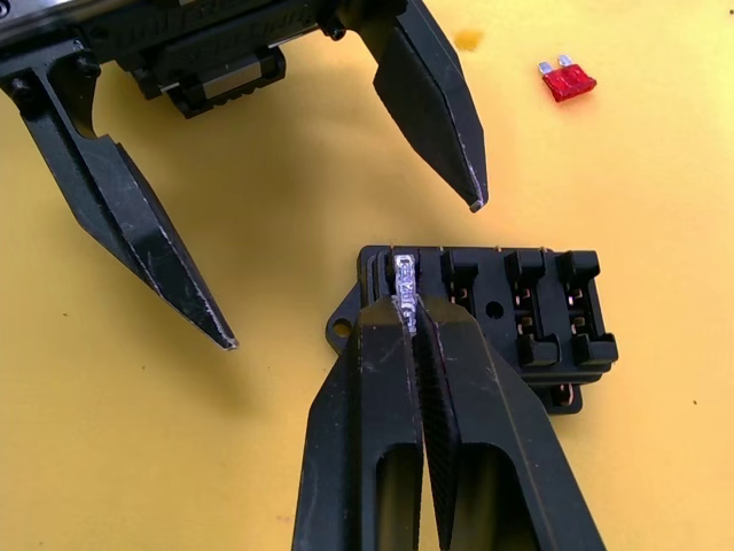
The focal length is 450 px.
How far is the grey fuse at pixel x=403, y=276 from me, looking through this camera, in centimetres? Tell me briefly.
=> The grey fuse at pixel x=403, y=276 sits 10.8cm from the camera.
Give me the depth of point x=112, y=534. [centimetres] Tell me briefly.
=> The distance between the lens and point x=112, y=534 is 11.1cm.
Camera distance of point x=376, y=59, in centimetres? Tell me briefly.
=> Point x=376, y=59 sits 14.3cm from the camera.
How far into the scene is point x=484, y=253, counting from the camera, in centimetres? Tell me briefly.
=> Relative to the camera, point x=484, y=253 sits at a depth of 13.3cm.
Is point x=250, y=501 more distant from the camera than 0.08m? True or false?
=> true
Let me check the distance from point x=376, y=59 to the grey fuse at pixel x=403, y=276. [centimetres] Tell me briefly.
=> Taking depth into account, point x=376, y=59 and the grey fuse at pixel x=403, y=276 are 7.7cm apart.
